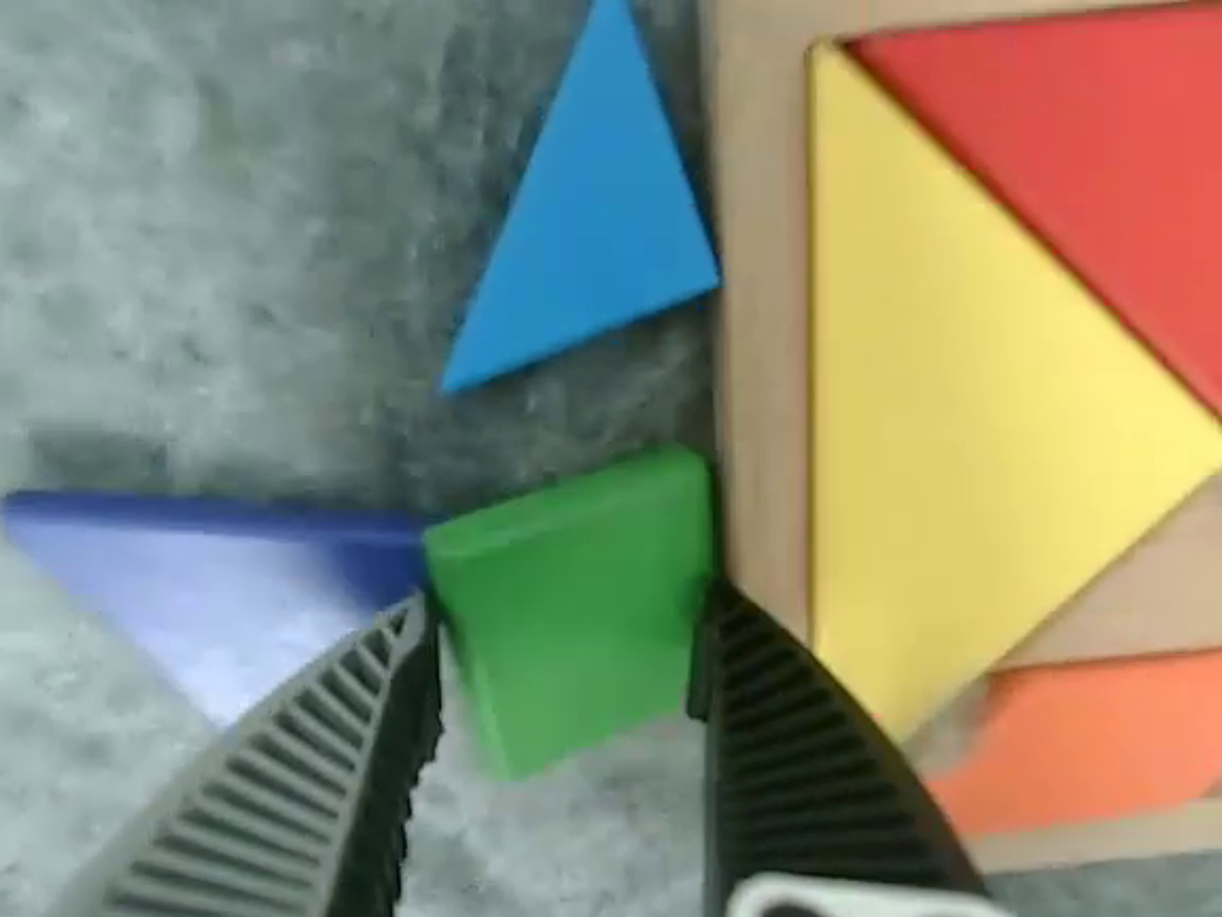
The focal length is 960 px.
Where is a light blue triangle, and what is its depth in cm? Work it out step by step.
Pixel: (597, 211)
Endpoints: (519, 189), (717, 271)
Size in pixels = √((717 - 519)² + (271 - 189)²) = 214 px
Real size ≈ 2.3 cm
Distance = focal length × real size / size in pixels = 960 × 2.3 / 214 = 10.3 cm
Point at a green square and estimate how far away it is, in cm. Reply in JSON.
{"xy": [573, 608], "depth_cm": 11.4}
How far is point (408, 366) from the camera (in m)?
0.115
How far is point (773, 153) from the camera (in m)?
0.100
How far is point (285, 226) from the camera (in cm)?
11.0
